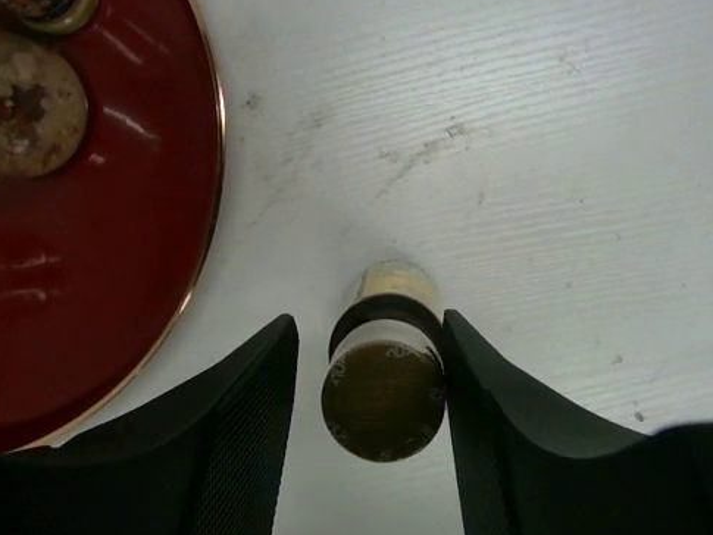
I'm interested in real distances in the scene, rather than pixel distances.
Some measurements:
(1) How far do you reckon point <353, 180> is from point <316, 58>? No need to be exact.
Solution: 6cm
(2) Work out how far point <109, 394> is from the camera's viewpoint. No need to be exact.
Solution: 26cm
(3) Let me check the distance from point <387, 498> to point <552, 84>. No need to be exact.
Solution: 22cm
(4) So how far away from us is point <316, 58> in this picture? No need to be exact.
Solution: 27cm
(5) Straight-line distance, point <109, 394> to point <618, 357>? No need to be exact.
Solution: 24cm
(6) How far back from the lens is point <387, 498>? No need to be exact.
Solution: 29cm
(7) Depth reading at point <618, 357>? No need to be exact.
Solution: 27cm
